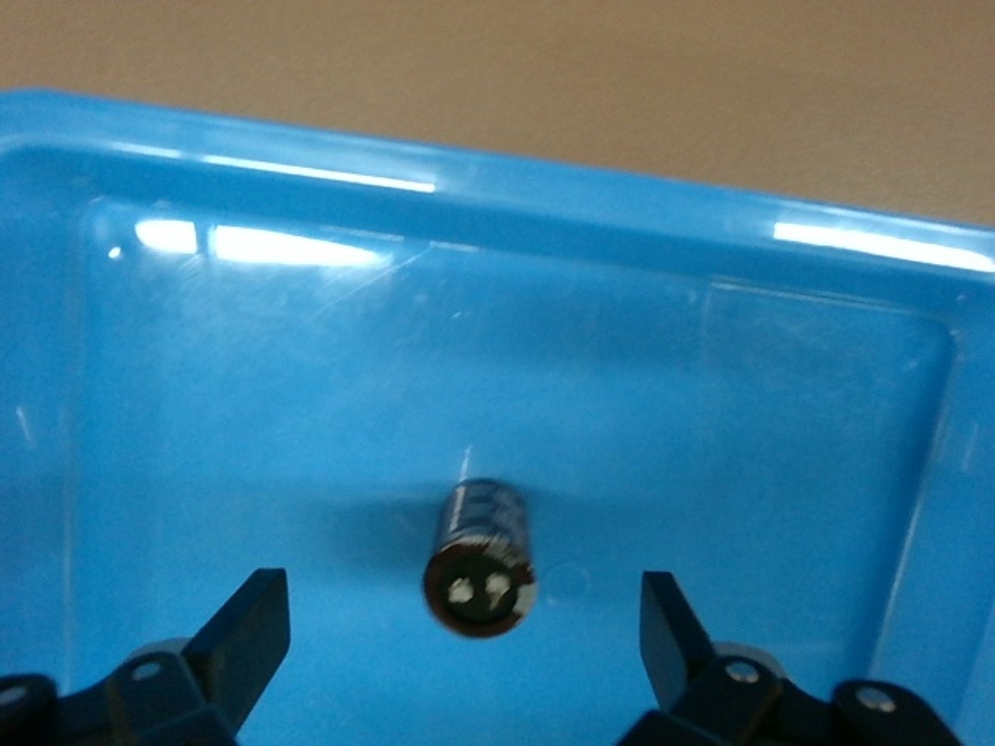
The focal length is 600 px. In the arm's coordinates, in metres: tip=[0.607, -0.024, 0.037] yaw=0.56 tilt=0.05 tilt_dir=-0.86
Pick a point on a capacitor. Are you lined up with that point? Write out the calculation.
Capacitor: pixel (481, 555)
Where the gripper would land: (464, 607)
Gap right in the picture ≈ 0.005 m
Gap up in the picture ≈ 0.017 m
Picture right, in the arm's axes = (cos(yaw), sin(yaw)) = (cos(0.56), sin(0.56)) = (0.847, 0.531)
Picture up, in the arm's axes = (-sin(yaw), cos(yaw)) = (-0.531, 0.847)
Move = gap right × picture right + gap up × picture up = 0.005 × (0.847, 0.531) + 0.017 × (-0.531, 0.847) = (-0.005, 0.017) m
Target = tip + move = (0.607, -0.024) + (-0.005, 0.017) = (0.602, -0.007) m
Distance to move = √((-0.005)² + 0.017²) = 0.018 m
Lined up (within 0.02 m)? 0.018 < 0.02, so yes
